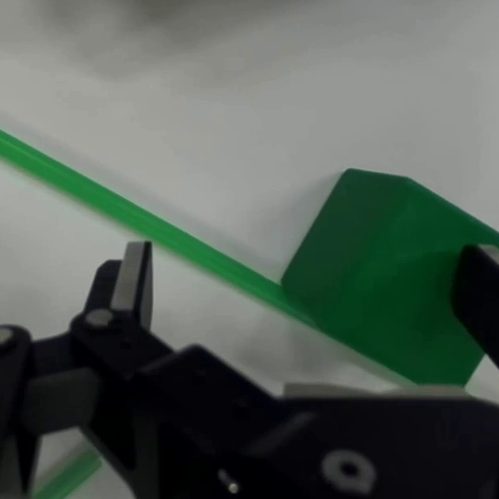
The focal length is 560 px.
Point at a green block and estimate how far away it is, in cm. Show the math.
Location: (366, 281)
Edge pixels: (361, 353), (450, 203)
Apparent size = sqrt((450 - 361)^2 + (353 - 203)^2) = 174 px
True size ≈ 5.0 cm
Depth = focal length * true size / apparent size = 560 * 5.0 / 174 = 16.1 cm
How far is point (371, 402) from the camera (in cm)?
8.9
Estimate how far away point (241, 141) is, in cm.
20.1
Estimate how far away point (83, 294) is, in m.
0.204
